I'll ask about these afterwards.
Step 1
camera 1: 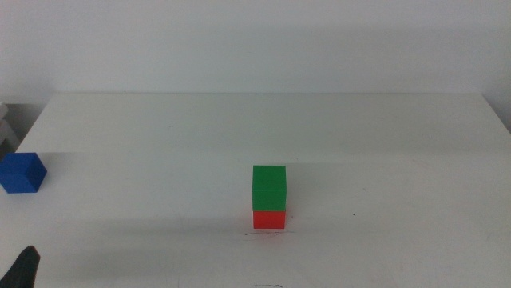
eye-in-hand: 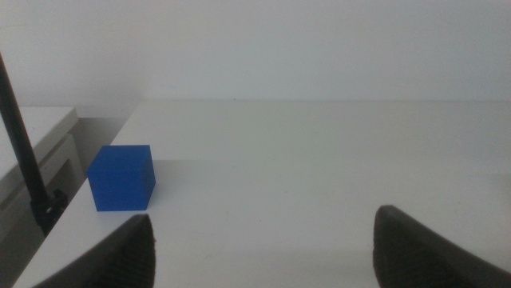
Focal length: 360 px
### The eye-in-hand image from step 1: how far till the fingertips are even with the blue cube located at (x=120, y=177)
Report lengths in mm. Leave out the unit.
228

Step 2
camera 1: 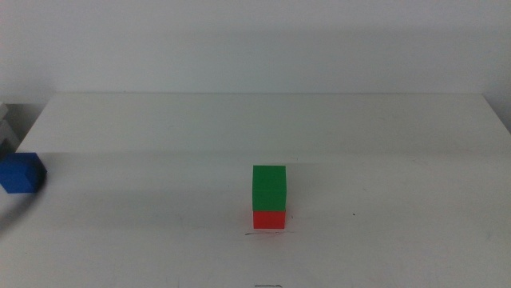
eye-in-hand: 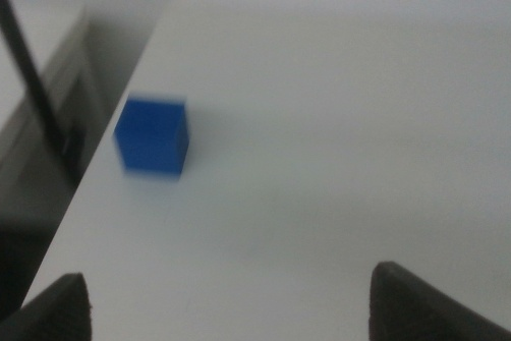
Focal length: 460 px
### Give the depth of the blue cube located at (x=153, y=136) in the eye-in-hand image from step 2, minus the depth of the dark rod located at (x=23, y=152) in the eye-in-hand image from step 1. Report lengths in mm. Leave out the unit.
-73

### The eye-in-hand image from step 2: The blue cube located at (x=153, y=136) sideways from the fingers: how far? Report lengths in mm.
left 57

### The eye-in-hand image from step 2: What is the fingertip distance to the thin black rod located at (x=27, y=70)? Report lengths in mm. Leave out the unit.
406

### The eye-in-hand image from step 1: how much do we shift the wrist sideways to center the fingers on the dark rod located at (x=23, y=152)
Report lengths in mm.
left 286

